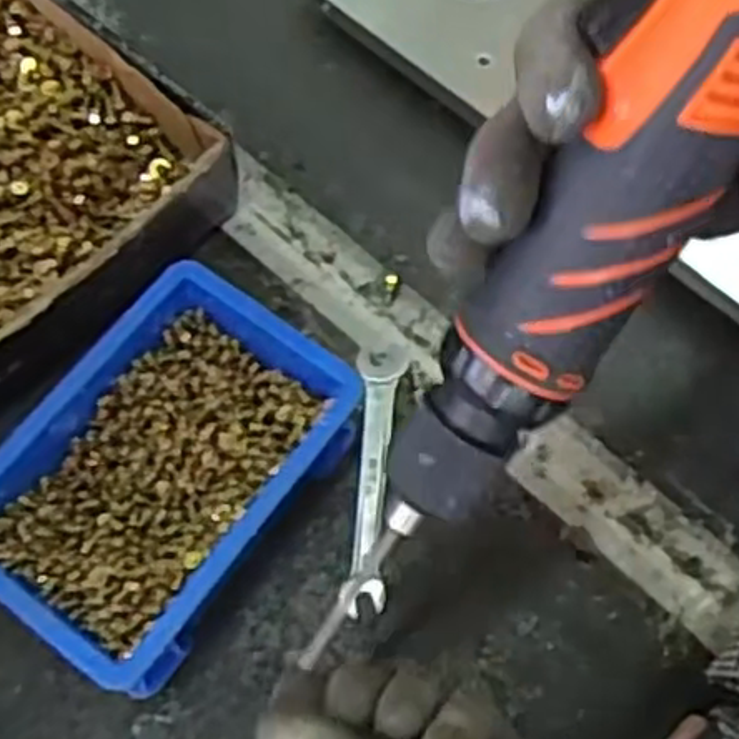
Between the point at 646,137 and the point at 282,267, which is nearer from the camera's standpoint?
the point at 646,137

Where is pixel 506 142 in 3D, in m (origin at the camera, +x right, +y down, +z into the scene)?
(0.035, -0.057, 0.266)

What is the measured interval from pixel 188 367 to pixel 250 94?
17.4 centimetres

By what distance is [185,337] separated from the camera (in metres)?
0.454

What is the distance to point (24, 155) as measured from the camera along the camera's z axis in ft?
1.631

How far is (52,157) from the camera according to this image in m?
0.497

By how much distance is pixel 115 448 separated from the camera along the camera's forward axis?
44.0 centimetres

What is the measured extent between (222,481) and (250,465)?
0.013m

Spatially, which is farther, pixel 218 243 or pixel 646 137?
pixel 218 243

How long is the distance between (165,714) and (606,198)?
27.9 centimetres

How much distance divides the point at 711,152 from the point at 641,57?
2.8 cm

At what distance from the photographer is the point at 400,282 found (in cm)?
49.7

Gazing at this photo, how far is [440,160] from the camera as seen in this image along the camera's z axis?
52.7 cm

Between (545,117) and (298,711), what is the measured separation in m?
0.223

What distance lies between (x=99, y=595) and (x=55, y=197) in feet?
0.620

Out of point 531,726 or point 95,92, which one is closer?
point 531,726

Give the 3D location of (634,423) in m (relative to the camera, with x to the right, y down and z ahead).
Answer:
(0.116, 0.023, 0.467)

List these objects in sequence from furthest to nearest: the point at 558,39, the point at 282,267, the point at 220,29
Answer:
1. the point at 220,29
2. the point at 282,267
3. the point at 558,39

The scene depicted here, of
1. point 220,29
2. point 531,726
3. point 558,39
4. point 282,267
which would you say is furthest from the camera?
point 220,29

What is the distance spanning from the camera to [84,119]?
510mm

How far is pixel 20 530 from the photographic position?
1.379 feet

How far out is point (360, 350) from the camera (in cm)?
48.6

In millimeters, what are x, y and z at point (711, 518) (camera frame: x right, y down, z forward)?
(144, 62, 453)
